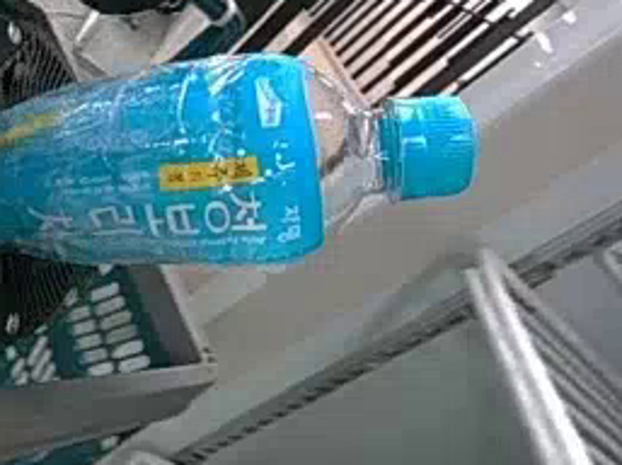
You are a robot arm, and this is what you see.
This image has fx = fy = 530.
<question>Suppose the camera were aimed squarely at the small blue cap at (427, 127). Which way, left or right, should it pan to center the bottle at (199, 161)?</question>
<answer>left</answer>
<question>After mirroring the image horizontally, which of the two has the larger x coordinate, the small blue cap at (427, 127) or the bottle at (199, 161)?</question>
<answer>the bottle</answer>
